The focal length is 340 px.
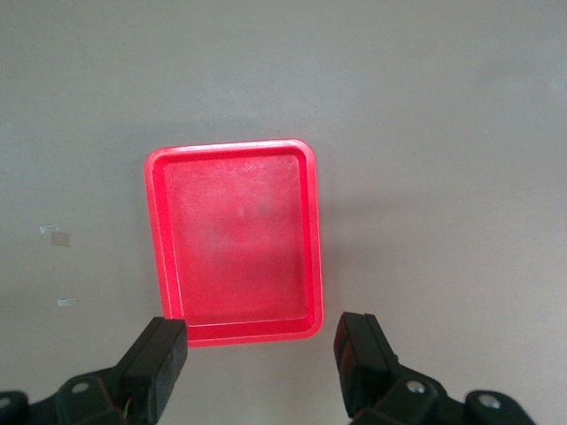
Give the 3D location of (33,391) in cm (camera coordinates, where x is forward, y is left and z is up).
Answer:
(61.9, 45.9, -32.4)

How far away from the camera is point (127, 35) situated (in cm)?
51.8

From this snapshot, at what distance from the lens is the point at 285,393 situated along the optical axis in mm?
631

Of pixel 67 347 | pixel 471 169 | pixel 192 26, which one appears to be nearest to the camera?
pixel 192 26

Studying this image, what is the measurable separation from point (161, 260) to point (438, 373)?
53.9cm

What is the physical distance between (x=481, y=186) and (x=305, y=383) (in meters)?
0.47

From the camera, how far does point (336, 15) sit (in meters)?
0.52

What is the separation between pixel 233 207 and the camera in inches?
22.32

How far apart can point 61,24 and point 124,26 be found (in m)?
0.09

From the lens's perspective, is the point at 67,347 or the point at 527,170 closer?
the point at 527,170

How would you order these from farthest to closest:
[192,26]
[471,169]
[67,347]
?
[67,347] > [471,169] > [192,26]

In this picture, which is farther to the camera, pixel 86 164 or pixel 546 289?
pixel 546 289

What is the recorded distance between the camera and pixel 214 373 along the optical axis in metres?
0.62

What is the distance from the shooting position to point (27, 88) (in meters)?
0.53

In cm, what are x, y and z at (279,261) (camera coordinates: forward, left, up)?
(58.5, 1.1, -8.1)

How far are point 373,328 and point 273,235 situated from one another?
37.3 centimetres

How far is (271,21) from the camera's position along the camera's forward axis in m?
0.52

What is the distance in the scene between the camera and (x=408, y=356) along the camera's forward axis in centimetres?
62.5

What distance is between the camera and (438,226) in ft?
1.91

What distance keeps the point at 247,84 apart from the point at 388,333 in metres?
0.49

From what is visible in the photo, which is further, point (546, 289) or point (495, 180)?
point (546, 289)

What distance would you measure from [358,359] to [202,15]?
0.53m

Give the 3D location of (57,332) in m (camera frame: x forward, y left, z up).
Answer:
(0.600, 0.404, -0.210)
